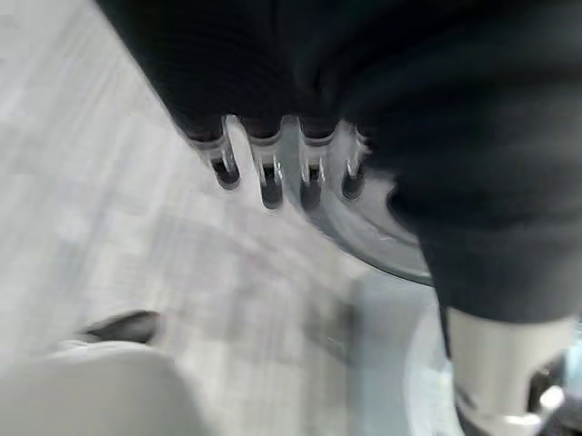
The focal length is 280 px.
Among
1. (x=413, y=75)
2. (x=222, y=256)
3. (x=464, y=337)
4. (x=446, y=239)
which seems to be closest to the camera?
(x=413, y=75)

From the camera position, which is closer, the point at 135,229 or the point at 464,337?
the point at 464,337

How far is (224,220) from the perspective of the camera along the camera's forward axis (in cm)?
63.9

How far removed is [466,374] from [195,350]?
537mm

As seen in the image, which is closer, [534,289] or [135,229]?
[534,289]

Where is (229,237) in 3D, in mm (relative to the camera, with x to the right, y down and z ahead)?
(-153, 6, 638)

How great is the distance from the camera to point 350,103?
0.200 ft

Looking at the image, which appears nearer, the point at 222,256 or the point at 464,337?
the point at 464,337

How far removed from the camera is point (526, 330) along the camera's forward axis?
8.8cm

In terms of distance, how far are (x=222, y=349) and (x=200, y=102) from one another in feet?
1.93

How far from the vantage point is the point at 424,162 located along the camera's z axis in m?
0.06

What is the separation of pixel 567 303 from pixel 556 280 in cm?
1.3

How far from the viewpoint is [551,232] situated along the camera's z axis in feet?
0.21

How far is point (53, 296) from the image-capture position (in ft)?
1.54

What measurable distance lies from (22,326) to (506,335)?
0.61m

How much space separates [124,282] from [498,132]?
59.6 centimetres

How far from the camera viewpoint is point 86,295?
490mm

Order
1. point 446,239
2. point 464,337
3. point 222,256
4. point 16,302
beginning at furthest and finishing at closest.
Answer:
point 222,256
point 16,302
point 464,337
point 446,239

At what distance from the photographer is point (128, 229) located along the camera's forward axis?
0.54 m

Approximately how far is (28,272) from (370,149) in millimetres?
608

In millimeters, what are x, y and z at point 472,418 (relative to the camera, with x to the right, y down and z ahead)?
(90, 95, 147)

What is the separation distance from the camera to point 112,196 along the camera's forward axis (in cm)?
54.2

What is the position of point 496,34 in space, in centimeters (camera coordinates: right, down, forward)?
(2.8, -2.9, 4.1)
